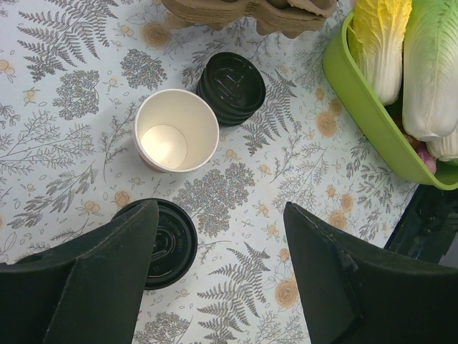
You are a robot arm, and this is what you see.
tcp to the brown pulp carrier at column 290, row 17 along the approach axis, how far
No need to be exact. 11 in
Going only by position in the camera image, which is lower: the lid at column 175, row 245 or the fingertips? The lid at column 175, row 245
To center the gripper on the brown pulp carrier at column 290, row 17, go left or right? Right
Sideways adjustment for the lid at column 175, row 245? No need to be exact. 2 in left
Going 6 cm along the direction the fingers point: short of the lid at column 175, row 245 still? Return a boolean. False
